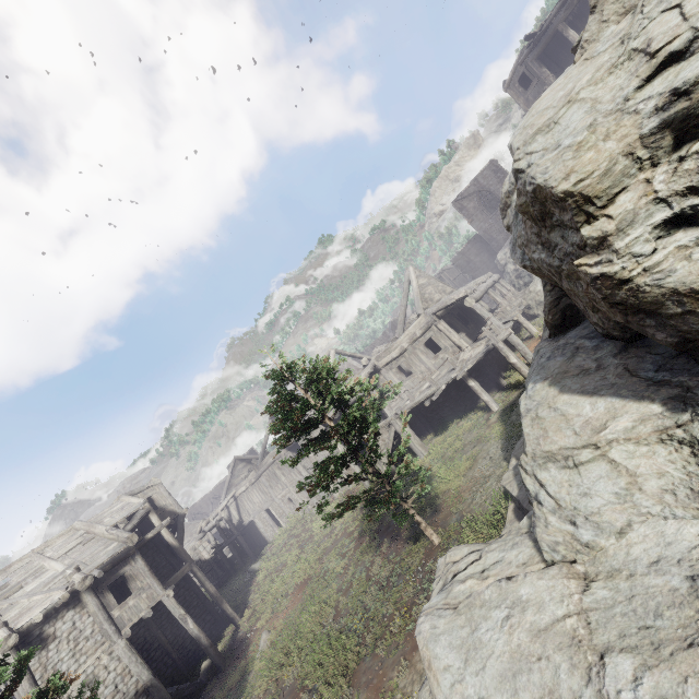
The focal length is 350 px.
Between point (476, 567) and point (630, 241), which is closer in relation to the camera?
point (630, 241)

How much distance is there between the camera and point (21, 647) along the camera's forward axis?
13.2m

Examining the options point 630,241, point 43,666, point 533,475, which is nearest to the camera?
point 630,241

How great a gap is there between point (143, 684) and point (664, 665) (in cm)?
1928

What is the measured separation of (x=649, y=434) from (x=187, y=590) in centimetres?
2528

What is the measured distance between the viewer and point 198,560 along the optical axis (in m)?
34.1

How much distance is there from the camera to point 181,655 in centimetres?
1922

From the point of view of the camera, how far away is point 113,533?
56.6 ft

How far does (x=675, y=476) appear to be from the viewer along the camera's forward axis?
4270 millimetres

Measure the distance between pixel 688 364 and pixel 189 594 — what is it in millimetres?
26053

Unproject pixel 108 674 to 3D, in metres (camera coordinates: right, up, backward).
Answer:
(-9.64, -13.00, -13.98)

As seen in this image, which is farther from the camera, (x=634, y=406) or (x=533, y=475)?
(x=533, y=475)

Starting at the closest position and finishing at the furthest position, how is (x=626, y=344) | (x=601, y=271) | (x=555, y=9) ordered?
(x=601, y=271) < (x=626, y=344) < (x=555, y=9)

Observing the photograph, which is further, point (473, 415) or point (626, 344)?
point (473, 415)

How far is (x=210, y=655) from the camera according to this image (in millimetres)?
16234

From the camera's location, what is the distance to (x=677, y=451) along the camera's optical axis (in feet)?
14.1

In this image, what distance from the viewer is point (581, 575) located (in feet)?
14.8

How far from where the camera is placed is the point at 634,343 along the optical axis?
516 centimetres

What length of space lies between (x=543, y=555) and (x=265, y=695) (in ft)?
38.2

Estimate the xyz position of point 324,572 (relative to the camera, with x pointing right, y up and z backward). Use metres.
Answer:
(-1.15, -10.49, -16.42)

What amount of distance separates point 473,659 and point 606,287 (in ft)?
16.3

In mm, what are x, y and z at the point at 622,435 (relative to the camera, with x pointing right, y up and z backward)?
(3728, -1173, -4781)

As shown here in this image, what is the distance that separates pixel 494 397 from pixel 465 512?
27.4ft
